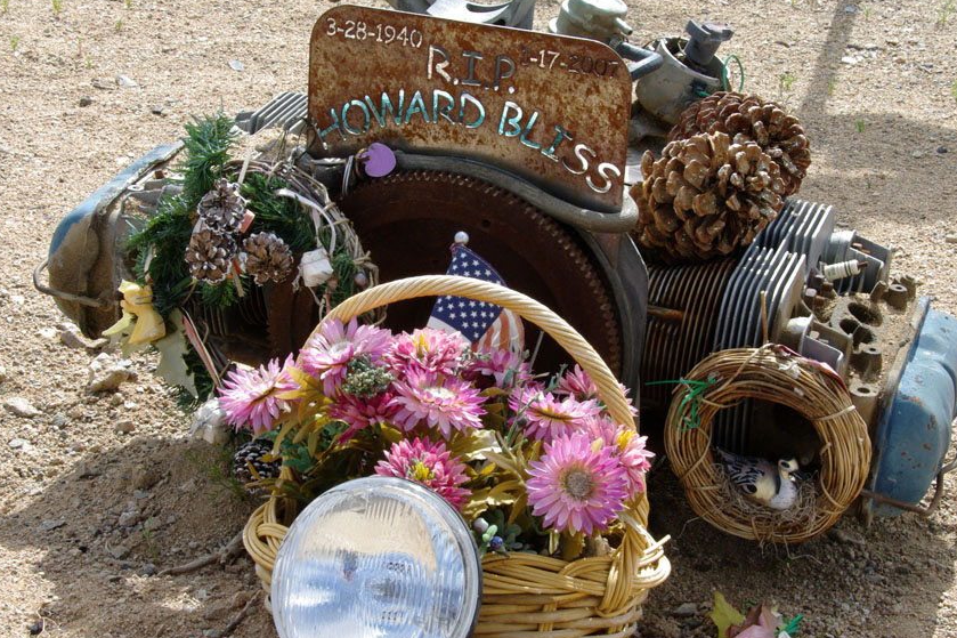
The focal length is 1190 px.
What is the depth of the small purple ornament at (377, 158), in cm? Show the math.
Opposite edges: (359, 161), (396, 161)
True size ≈ 9.7 cm
Size in pixels = 396 − 359 = 37 px
Distance from the camera = focal length × true size / size in pixels = 1190 × 9.7 / 37 = 312.0 cm
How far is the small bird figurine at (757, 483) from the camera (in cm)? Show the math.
Opposite edges: (718, 455), (798, 464)
True size ≈ 20.0 cm
Size in pixels = √((798 − 718)² + (464 − 455)²) = 81 px
Distance from the camera = focal length × true size / size in pixels = 1190 × 20.0 / 81 = 293.8 cm
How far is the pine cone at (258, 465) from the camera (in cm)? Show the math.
Opposite edges: (233, 460), (280, 460)
True size ≈ 11.7 cm
Size in pixels = 280 − 233 = 47 px
Distance from the camera = focal length × true size / size in pixels = 1190 × 11.7 / 47 = 296.2 cm
